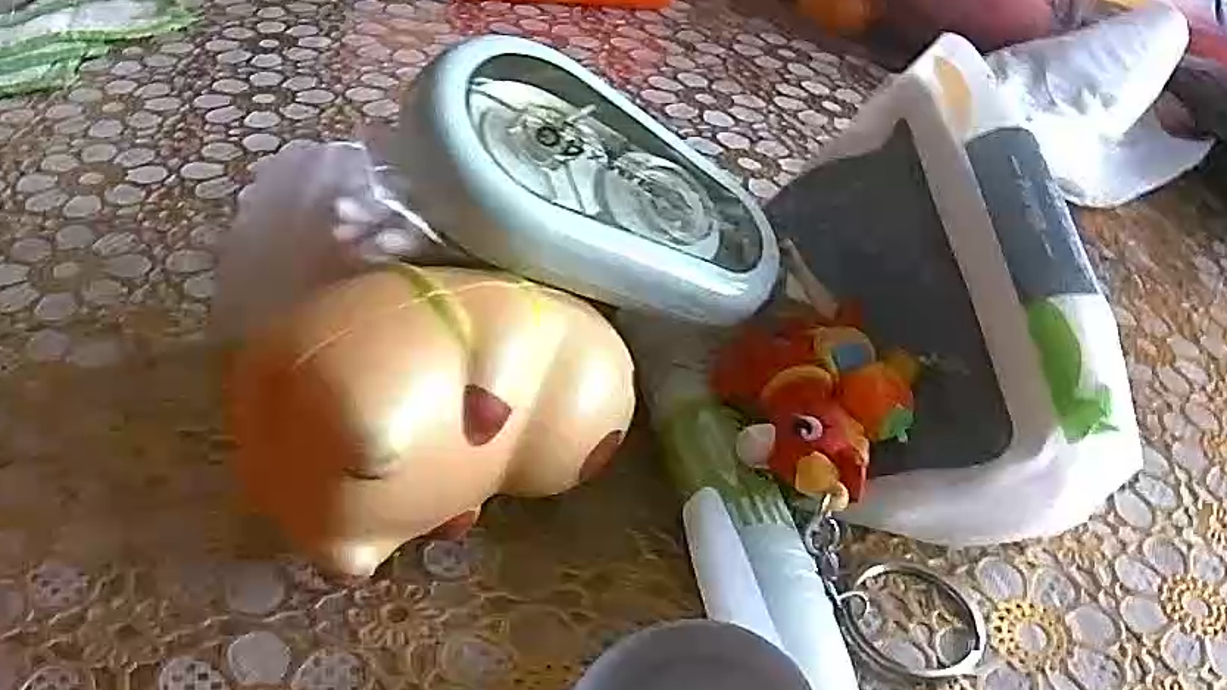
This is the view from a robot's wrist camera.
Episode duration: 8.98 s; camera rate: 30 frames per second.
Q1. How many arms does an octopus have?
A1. Eight arms

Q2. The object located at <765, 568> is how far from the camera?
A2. The camera is 18.4 cm from the object located at <765, 568>.

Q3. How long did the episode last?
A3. The episode lasted 8.98 seconds.

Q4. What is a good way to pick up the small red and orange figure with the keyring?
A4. Lift it gently by the metal ring

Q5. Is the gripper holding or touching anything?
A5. No object is clearly seen in its grip; only a rounded grey shape shows at the bottom edge, near a white and green item.

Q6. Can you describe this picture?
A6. A pale oval case with a clear window, a shiny tan animal-shaped figure, a colourful keyring charm and a white packet with a dark panel lie together on a flower-patterned lacy table covering.

